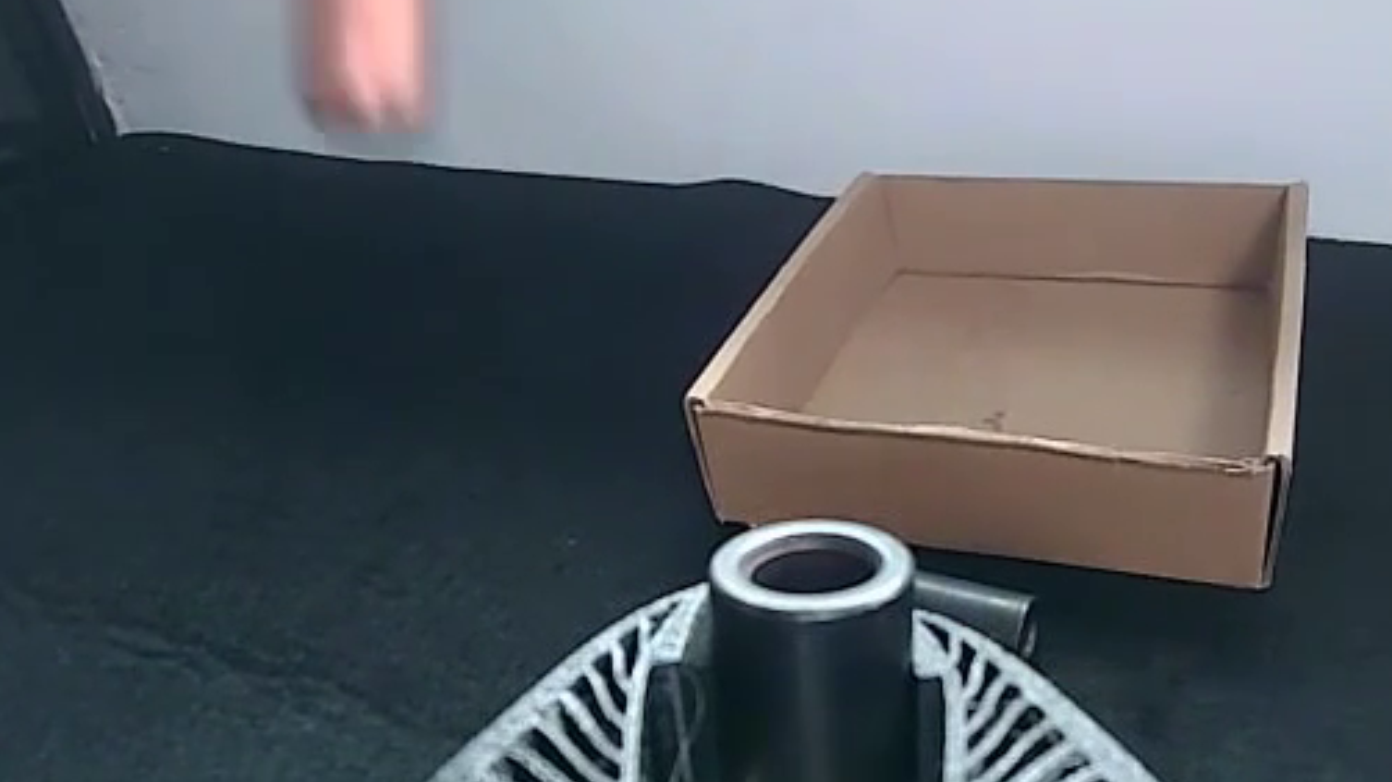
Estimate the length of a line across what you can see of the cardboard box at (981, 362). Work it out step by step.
Real size ≈ 16.1 cm
Opposite edges: (729, 342), (1295, 387)
Size in the image = √((1295 - 729)² + (387 - 342)²) = 568 px
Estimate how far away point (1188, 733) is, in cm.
28.7
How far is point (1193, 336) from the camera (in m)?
0.428
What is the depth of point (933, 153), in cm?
52.9
